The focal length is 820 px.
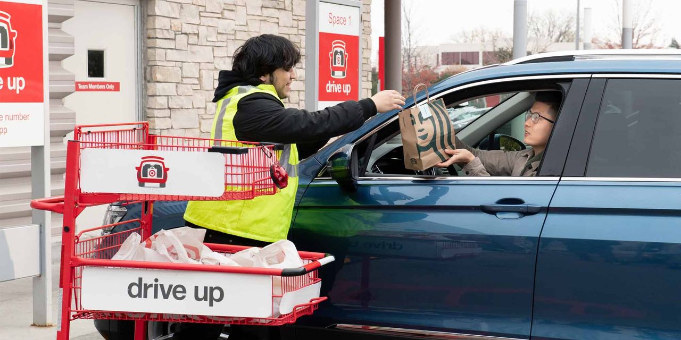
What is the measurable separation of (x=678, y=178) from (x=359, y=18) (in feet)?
14.1

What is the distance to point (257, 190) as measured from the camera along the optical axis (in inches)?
123

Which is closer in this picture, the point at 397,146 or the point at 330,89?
the point at 397,146

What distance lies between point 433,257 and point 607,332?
77cm

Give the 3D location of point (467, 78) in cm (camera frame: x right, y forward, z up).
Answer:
(57, 371, 41)

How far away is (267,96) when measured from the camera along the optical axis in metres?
3.59

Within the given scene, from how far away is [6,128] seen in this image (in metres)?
5.07

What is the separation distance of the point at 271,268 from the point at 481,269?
0.97 meters

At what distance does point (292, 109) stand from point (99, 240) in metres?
1.01

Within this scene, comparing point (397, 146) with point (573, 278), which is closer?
point (573, 278)

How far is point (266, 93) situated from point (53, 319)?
309 centimetres

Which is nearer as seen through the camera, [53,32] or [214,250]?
[214,250]

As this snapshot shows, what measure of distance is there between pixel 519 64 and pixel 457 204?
0.73 metres

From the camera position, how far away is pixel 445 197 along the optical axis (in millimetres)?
3588

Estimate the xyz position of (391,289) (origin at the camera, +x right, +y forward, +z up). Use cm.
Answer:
(23, 362, -53)

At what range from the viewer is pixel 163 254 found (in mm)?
3201

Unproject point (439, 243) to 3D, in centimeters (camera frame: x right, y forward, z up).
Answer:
(43, 354, -32)

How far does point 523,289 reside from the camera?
339cm

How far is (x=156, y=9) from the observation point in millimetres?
8578

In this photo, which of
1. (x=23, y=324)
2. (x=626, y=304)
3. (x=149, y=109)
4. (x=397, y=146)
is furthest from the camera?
(x=149, y=109)

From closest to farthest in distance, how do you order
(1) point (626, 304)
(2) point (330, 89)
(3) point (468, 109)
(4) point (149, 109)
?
(1) point (626, 304)
(2) point (330, 89)
(4) point (149, 109)
(3) point (468, 109)

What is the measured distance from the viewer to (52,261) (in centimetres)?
762

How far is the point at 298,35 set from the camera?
10594 millimetres
